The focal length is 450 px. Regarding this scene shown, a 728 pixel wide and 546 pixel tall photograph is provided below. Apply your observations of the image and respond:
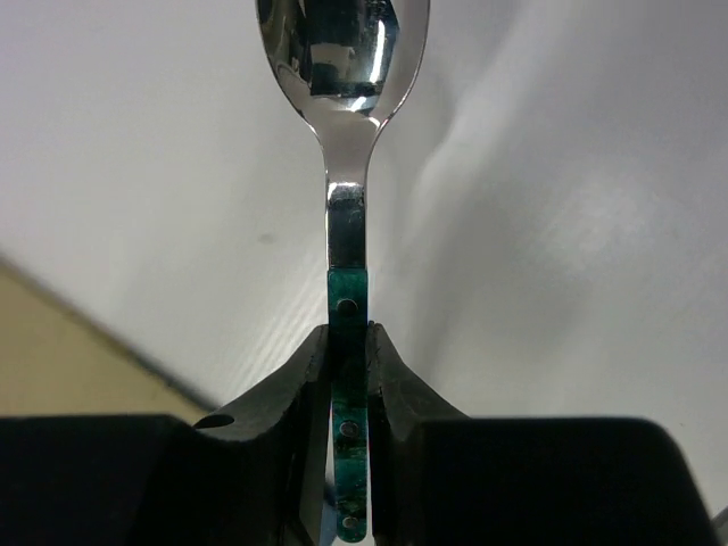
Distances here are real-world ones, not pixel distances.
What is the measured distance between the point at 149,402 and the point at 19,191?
14.0cm

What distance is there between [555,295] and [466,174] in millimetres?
68

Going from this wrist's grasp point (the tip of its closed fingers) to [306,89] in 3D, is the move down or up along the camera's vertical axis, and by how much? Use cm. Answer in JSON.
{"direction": "up", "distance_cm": 7.0}

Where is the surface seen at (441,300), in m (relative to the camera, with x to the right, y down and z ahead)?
(0.036, 0.012, 0.214)

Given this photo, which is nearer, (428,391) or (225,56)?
(428,391)

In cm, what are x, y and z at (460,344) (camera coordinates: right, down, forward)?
(4.5, 3.3, 21.6)

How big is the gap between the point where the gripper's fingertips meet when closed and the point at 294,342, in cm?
9.2

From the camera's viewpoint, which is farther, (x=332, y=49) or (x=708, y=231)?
(x=708, y=231)

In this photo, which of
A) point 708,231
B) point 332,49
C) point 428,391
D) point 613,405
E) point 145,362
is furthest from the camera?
point 145,362

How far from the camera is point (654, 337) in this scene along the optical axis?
0.198 metres

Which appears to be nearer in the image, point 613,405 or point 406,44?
point 406,44

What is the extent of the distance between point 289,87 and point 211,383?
181 mm

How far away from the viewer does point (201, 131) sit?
22.1cm

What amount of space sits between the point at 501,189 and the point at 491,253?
2.9 cm

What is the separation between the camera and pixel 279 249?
22.5 centimetres

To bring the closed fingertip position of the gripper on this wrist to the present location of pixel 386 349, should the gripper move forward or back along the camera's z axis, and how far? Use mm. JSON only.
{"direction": "back", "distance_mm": 32}

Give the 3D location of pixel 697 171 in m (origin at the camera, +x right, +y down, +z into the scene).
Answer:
(0.136, -0.043, 0.182)

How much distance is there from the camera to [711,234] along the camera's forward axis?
0.185 metres

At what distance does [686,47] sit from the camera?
17.4 cm

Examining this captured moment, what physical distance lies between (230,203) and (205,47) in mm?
74

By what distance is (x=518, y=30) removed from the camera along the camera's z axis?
0.185 meters

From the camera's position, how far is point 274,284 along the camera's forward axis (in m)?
0.230

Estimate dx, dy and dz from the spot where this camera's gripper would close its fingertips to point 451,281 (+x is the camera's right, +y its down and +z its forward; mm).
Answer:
(45, -17, 62)

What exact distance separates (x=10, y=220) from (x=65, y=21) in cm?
11.4

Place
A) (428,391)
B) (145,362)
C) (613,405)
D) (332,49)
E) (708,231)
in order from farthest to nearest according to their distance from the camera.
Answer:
1. (145,362)
2. (613,405)
3. (708,231)
4. (332,49)
5. (428,391)

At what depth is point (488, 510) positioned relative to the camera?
0.098ft

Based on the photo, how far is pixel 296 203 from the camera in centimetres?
21.9
